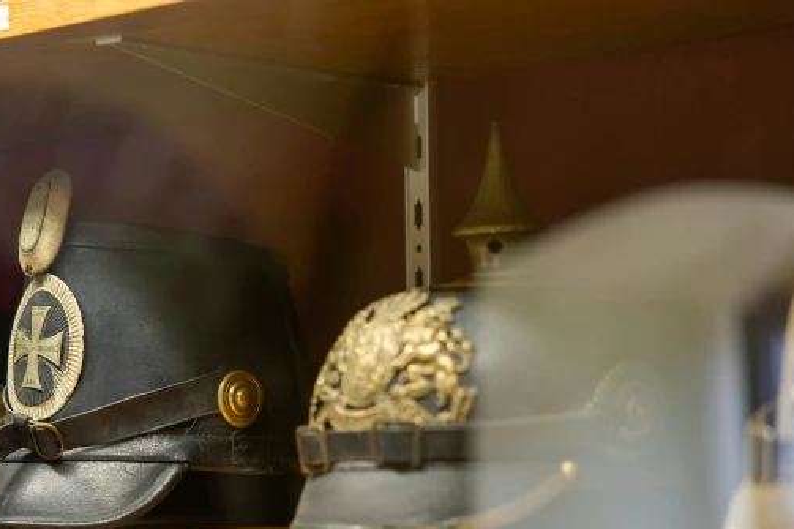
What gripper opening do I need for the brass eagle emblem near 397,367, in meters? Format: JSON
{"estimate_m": 0.098}
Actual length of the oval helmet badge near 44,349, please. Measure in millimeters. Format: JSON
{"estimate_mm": 94}
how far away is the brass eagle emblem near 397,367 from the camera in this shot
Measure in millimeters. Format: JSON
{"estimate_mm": 1480}
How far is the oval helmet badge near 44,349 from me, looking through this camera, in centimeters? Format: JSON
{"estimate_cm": 168.1}
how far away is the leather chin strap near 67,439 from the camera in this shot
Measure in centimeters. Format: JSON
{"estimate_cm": 165.2}
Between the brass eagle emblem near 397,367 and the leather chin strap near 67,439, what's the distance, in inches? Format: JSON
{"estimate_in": 10.5}
